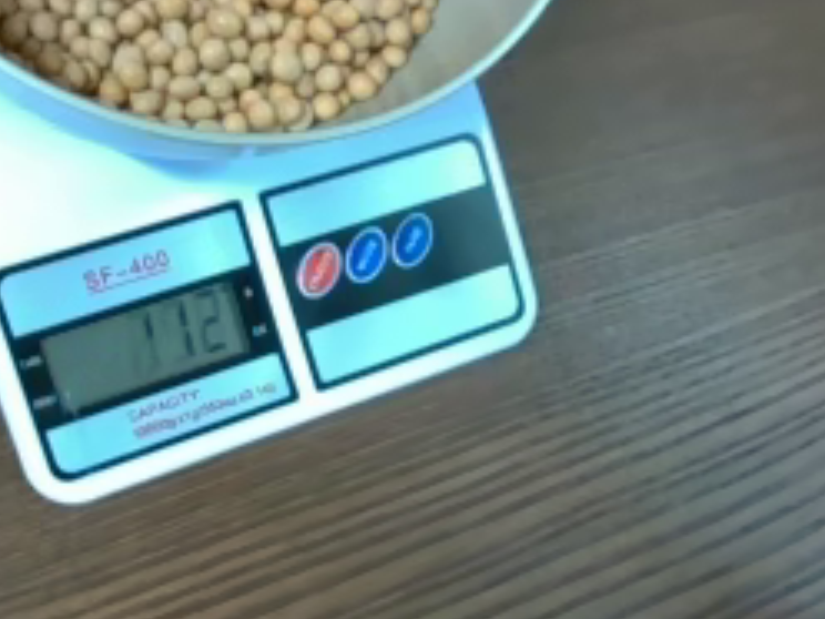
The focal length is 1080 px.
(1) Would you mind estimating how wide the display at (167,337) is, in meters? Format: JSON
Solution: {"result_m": 0.021}
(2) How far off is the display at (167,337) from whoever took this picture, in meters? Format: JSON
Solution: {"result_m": 0.281}
